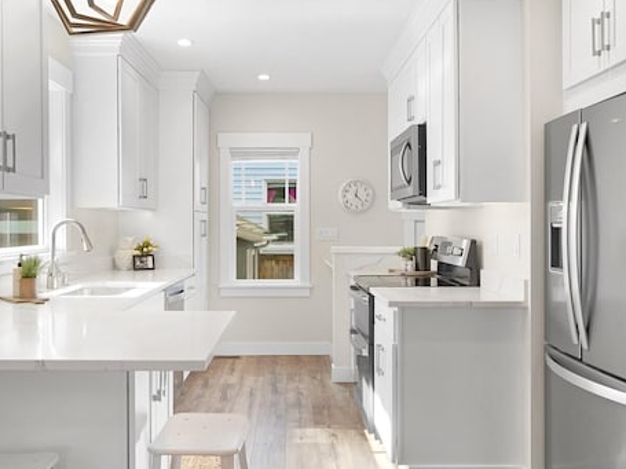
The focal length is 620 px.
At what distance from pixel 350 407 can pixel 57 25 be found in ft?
10.3

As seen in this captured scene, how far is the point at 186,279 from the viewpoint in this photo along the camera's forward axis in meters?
4.64

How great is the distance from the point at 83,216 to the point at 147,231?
3.14 ft

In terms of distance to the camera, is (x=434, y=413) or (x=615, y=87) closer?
(x=615, y=87)

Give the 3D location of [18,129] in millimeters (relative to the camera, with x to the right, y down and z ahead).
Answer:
(-1073, -381, 2203)

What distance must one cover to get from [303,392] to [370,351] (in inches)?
50.4

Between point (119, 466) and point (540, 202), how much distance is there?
82.9 inches

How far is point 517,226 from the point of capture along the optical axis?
3.02 meters

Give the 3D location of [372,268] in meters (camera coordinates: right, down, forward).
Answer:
(0.46, 0.27, 4.88)

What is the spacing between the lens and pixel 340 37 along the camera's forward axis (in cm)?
416

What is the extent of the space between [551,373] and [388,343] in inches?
29.4

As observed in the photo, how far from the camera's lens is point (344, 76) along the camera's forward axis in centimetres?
530

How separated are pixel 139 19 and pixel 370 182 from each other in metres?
4.83

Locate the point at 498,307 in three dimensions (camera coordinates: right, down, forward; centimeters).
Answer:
(87, 34, 295)

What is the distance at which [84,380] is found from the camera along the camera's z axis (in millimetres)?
1749

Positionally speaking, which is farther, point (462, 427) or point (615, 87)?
point (462, 427)

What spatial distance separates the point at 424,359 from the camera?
2.95 meters

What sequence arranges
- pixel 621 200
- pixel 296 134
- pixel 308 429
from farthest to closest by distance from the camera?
pixel 296 134 → pixel 308 429 → pixel 621 200

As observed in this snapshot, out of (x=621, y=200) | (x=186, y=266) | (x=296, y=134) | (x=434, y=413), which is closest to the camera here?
(x=621, y=200)

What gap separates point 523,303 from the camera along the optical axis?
2915 mm

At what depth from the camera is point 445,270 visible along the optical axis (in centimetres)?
407

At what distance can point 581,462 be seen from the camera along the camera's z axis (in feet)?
8.14

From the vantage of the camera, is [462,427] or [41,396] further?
[462,427]
